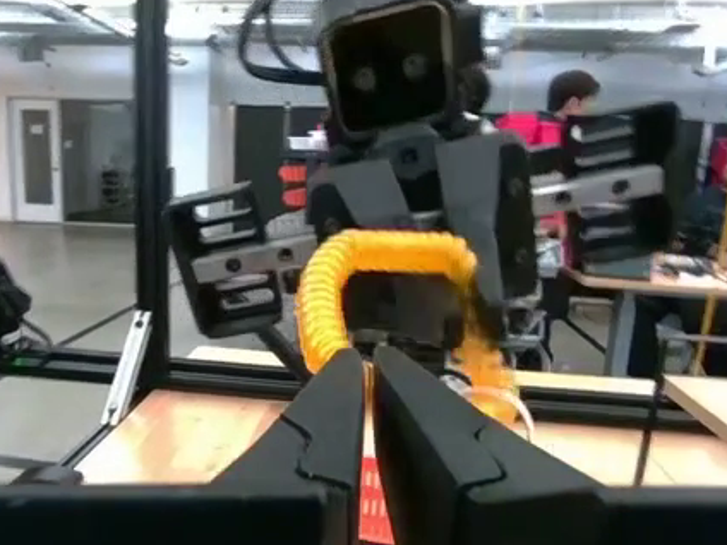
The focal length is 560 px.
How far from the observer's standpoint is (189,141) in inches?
175.13

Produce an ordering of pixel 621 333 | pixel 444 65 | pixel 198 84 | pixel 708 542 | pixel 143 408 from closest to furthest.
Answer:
pixel 708 542 → pixel 444 65 → pixel 143 408 → pixel 621 333 → pixel 198 84

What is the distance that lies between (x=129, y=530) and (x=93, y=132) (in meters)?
5.330

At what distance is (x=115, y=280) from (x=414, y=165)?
4186 millimetres

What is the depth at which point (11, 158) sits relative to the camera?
4522 mm

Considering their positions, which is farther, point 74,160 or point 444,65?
point 74,160

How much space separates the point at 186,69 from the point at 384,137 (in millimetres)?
4631

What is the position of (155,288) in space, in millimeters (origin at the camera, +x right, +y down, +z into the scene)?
(-271, 21, 694)

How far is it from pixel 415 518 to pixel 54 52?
17.961ft

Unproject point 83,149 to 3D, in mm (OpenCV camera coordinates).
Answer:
(-2470, -1081, 4650)

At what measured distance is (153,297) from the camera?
27.36 inches

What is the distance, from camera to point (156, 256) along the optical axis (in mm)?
690

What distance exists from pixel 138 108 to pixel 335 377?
0.672 m

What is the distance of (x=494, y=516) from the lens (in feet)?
0.173

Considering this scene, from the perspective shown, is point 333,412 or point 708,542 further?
point 333,412

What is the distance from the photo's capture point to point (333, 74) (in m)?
0.209

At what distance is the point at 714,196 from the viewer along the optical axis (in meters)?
2.776

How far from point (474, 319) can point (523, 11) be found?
4.891m

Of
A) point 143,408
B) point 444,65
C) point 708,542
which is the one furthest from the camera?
point 143,408

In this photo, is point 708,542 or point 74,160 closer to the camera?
point 708,542

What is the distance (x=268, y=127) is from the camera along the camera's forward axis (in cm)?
402.2

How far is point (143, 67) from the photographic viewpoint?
0.665 metres

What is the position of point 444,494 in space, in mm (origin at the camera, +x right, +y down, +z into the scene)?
(9, 26, 65)
